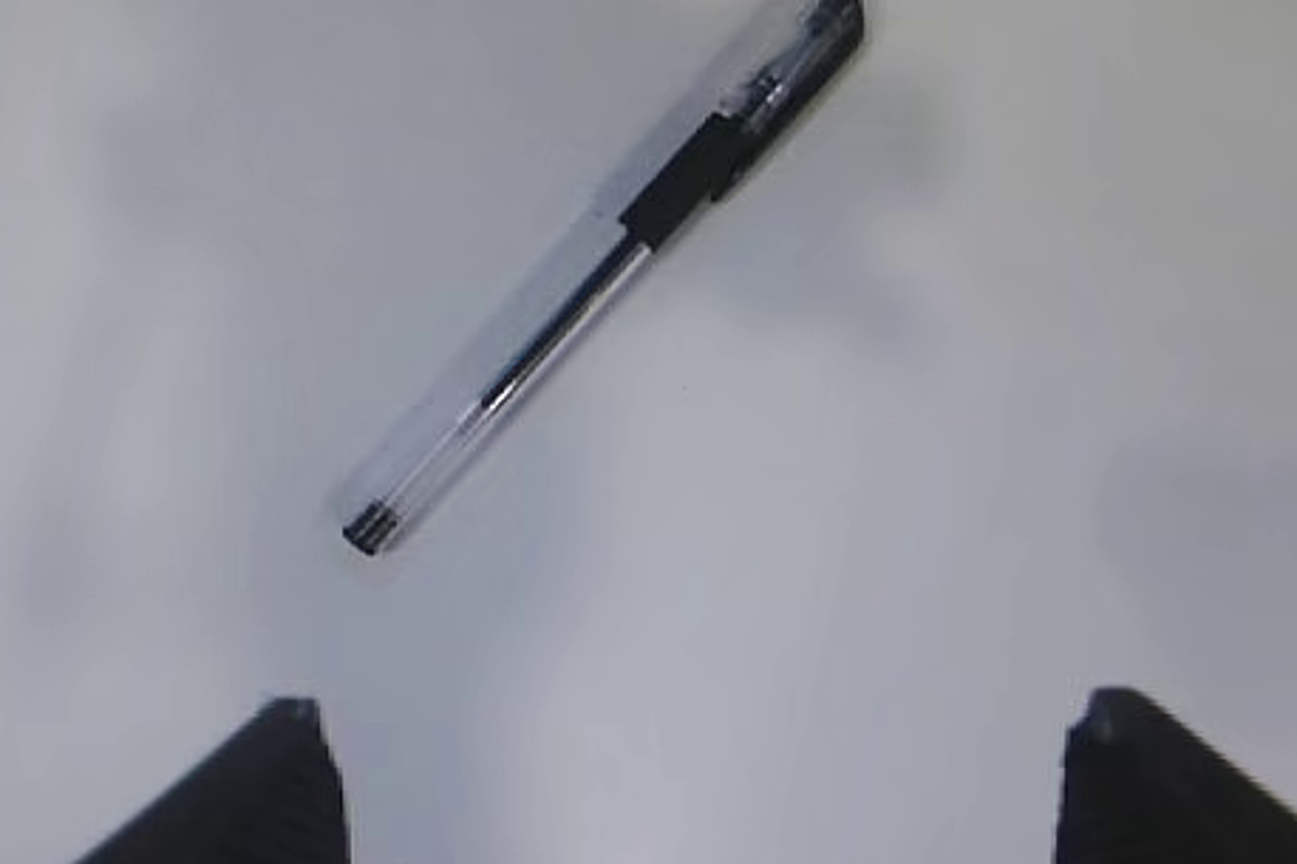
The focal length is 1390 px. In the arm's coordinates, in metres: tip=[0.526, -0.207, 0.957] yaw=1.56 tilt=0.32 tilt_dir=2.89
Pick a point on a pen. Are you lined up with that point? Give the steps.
Pen: at (406, 480)
Going straight down, the gripper lands at: (617, 476)
Gap right in the picture ≈ -0.042 m
Gap up in the picture ≈ 0.000 m
Picture right, in the arm's axes = (cos(yaw), sin(yaw)) = (cos(1.56), sin(1.56)) = (0.011, 1.000)
Picture up, in the arm's axes = (-sin(yaw), cos(yaw)) = (-1.000, 0.011)
Move = gap right × picture right + gap up × picture up = -0.042 × (0.011, 1.000) + 0.000 × (-1.000, 0.011) = (0.000, -0.042) m
Goal = tip + move = (0.526, -0.207) + (0.000, -0.042) = (0.526, -0.249) m
Length of the move = √(0.000² + (-0.042)²) = 0.042 m
Lined up (within 0.02 m)? 0.042 ≥ 0.02, so no
